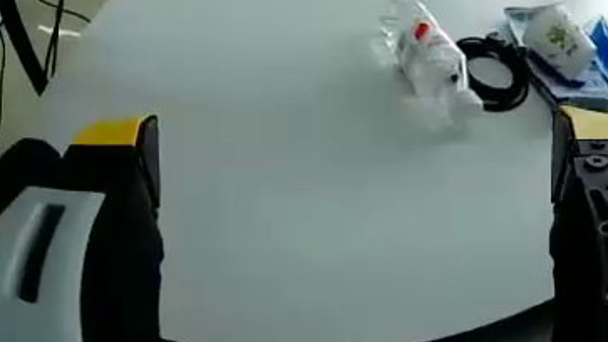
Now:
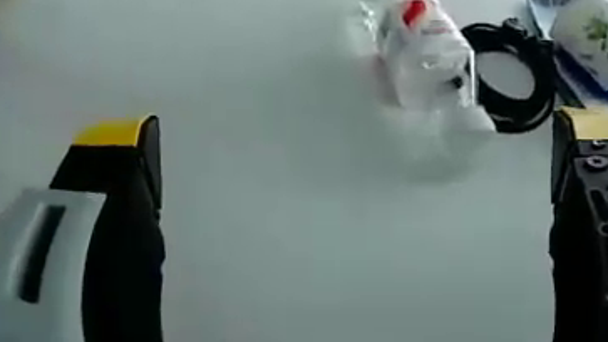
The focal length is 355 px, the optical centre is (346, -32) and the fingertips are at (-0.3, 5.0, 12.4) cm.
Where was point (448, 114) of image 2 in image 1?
[449, 100]
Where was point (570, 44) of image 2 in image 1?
[538, 47]
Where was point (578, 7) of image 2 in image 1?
[541, 20]
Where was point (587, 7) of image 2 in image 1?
[547, 19]
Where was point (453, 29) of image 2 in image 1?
[448, 41]
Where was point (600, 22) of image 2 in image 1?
[558, 29]
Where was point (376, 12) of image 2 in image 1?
[394, 33]
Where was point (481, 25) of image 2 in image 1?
[470, 39]
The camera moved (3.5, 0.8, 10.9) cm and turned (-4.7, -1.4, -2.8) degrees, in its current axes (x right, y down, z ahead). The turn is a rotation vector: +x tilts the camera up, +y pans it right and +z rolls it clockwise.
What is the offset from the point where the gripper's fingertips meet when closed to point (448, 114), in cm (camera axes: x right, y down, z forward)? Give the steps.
Match in image 1: (449, 100)
Lens distortion: large, but it mostly cancels out here
Corrected for the turn = (449, 100) rotated by (4.7, 1.4, 2.8) degrees = (450, 74)
Disparity in y = 74 - 114 = -40 px
Pixels from centre = 74 - (-32) = 106 px
Depth = (focal length × move down - pixels from centre × move ahead) / disparity = (355 × 0.8 - 106 × 10.9) / (-40) = (284 - 1155.4) / (-40) = -871.4 / (-40) = 21.8 cm
Right of the camera ≈ 6.9 cm
Down from the camera ≈ 9.9 cm
Offset = (right, down, depth) - fingertips = (6.9, 9.9, 21.8) - (-0.3, 5.0, 12.4) = (7.2, 4.9, 9.4) cm
Between the fingers? no
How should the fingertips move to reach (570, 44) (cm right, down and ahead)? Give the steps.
Match in image 1: (538, 47)
Lens distortion: too large to triangulate
Depth by eye ≈ 27.1 cm
Right of the camera ≈ 20.4 cm
Down from the camera ≈ 6.9 cm
Offset = (right, down, depth) - fingertips = (20.4, 6.9, 27.1) - (-0.3, 5.0, 12.4) = (20.7, 1.9, 14.7) cm
Between the fingers? no
